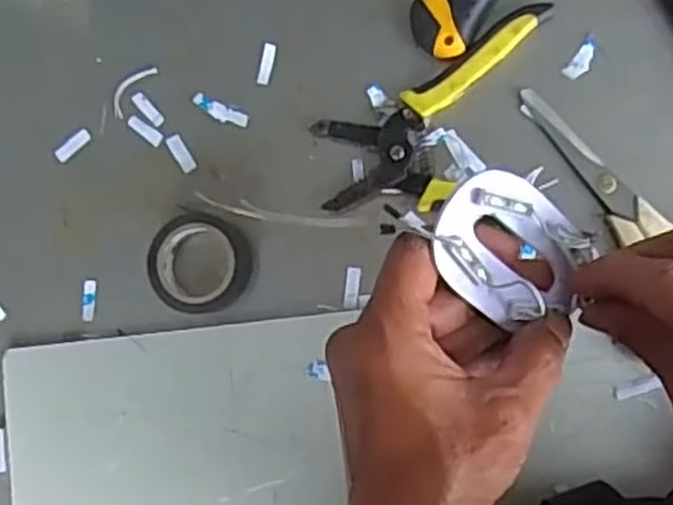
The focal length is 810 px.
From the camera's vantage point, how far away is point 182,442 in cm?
49.8

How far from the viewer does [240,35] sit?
1.681 ft

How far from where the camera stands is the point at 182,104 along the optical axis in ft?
1.69

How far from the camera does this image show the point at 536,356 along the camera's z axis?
12.54 inches

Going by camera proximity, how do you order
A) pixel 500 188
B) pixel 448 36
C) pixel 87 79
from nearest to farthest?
pixel 500 188
pixel 448 36
pixel 87 79

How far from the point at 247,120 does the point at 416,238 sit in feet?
0.73

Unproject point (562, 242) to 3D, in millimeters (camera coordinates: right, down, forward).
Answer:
(94, -4, 337)

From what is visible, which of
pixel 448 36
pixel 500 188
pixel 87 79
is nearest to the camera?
pixel 500 188

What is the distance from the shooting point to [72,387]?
0.51m

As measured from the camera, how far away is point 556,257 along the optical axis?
1.123 ft

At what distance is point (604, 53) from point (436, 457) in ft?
0.96

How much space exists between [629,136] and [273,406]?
26.5cm

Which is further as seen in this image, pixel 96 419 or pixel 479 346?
pixel 96 419

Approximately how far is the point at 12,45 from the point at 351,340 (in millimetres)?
358

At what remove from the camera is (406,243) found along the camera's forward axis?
32.0cm

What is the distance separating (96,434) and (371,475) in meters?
0.26

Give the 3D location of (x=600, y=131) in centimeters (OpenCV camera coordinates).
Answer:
(15.5, -7.1, 47.4)

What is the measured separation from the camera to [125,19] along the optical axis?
20.75 inches

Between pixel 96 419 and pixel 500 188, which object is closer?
pixel 500 188

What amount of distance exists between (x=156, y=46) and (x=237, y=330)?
0.19m

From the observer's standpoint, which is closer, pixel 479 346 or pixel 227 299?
pixel 479 346

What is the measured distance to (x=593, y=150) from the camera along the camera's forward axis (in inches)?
18.60

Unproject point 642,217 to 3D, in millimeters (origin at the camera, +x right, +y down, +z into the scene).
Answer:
(173, -20, 458)
